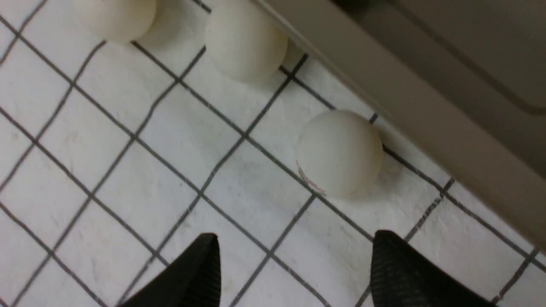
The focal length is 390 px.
[INFO] the white ball at x=338, y=148 width, estimated: 39 mm
